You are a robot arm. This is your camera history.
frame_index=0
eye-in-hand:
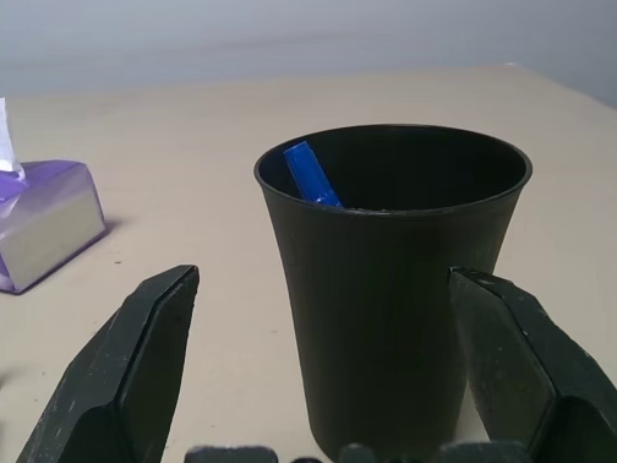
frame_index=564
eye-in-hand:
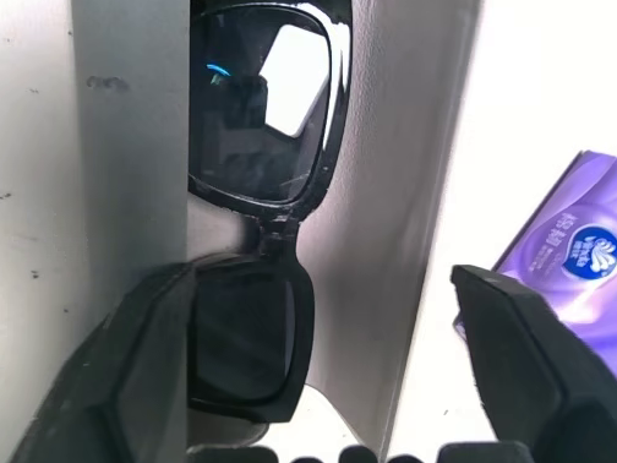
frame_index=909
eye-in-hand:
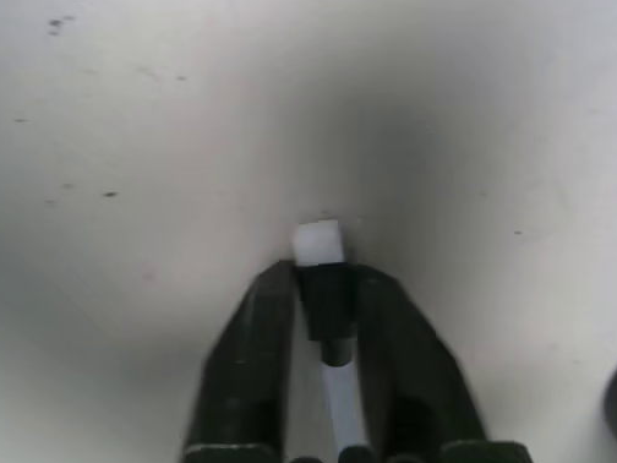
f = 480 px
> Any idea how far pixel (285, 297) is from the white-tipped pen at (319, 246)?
1.6cm
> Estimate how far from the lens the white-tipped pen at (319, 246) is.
11.3cm
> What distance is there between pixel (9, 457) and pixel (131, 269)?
9.4cm
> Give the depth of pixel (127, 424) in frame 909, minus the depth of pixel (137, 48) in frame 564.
4.1cm
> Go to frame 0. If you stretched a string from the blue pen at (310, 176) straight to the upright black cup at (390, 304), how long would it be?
5.6cm
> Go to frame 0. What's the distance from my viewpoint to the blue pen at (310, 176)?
16.9cm
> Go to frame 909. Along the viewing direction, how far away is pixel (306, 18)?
9.2cm
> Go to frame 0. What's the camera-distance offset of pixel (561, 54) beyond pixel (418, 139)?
118.8cm
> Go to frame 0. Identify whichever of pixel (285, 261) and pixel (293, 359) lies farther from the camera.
pixel (293, 359)
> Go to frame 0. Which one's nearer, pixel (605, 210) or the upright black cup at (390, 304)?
the upright black cup at (390, 304)
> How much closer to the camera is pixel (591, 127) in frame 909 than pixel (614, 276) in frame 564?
12.3cm
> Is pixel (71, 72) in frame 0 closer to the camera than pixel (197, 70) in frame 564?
no
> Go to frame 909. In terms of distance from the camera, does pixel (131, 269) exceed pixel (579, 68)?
yes
